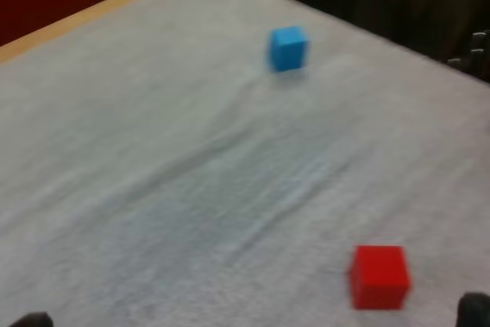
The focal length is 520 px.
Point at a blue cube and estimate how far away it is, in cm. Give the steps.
Position in the image: (289, 48)
Opposite edges: (288, 27), (288, 70)
Span in the image = 70 - 27 = 43 px
Actual span ≈ 5.3 cm
Depth = focal length · actual span / span in the image = 520 · 5.3 / 43 = 64.1 cm
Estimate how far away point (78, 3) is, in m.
1.056
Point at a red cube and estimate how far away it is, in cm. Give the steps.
Position in the image: (378, 276)
Opposite edges: (380, 245), (380, 309)
Span in the image = 309 - 245 = 64 px
Actual span ≈ 5.1 cm
Depth = focal length · actual span / span in the image = 520 · 5.1 / 64 = 41.4 cm
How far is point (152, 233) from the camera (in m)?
0.471
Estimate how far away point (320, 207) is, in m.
0.515
